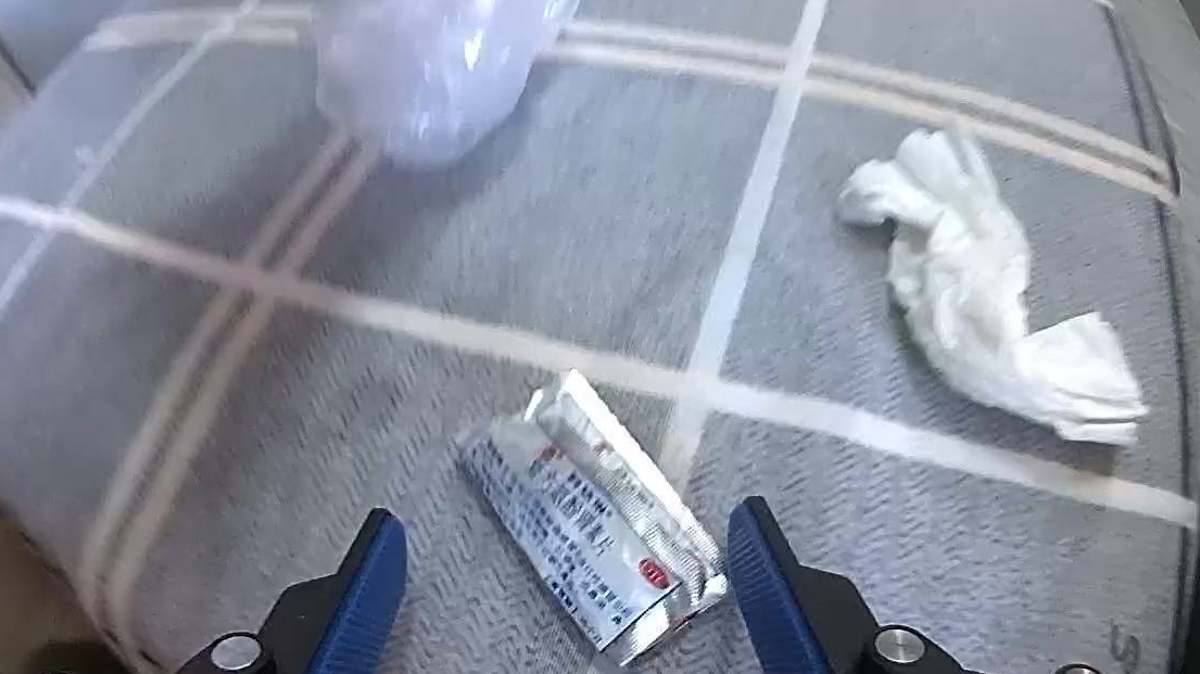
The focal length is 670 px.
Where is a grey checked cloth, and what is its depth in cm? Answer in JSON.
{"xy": [223, 331], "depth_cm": 16.7}
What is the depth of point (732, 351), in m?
0.149
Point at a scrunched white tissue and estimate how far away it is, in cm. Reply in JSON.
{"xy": [988, 288], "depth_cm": 12.9}
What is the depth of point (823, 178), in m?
0.170
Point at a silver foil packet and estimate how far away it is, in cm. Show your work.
Location: (597, 516)
Opposite edges: (518, 416), (677, 630)
Apparent span = √((677 − 518)² + (630 − 416)²) = 267 px
True span ≈ 5.1 cm
Depth = focal length × true span / apparent span = 670 × 5.1 / 267 = 12.8 cm
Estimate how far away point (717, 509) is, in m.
0.132
